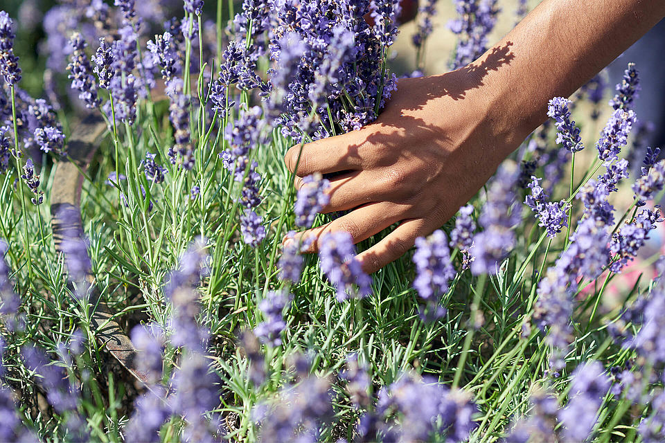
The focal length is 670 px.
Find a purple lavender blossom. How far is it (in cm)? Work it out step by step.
Location: (496, 222)
Opposite edges: (485, 272), (511, 163)
Span in pixels = √((511 - 485)² + (272 - 163)²) = 112 px
Real span ≈ 6.0 cm
Depth = focal length × real span / span in pixels = 670 × 6.0 / 112 = 35.9 cm
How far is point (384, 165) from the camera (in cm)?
52.7
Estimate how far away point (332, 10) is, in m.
0.511
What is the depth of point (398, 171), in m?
0.525
